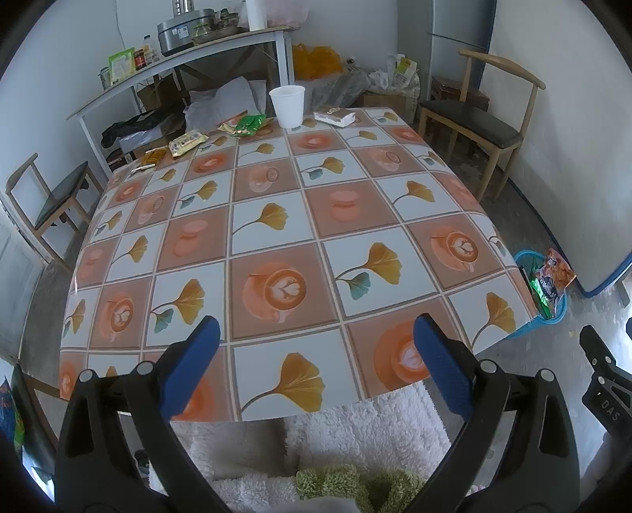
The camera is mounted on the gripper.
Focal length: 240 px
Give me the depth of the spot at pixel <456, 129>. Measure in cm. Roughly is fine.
72
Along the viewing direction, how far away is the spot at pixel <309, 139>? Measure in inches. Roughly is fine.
17
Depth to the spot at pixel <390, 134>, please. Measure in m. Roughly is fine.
0.43
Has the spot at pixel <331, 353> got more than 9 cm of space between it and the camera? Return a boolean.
true
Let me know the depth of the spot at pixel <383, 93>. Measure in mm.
1235
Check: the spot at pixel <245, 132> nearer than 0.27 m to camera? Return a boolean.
false
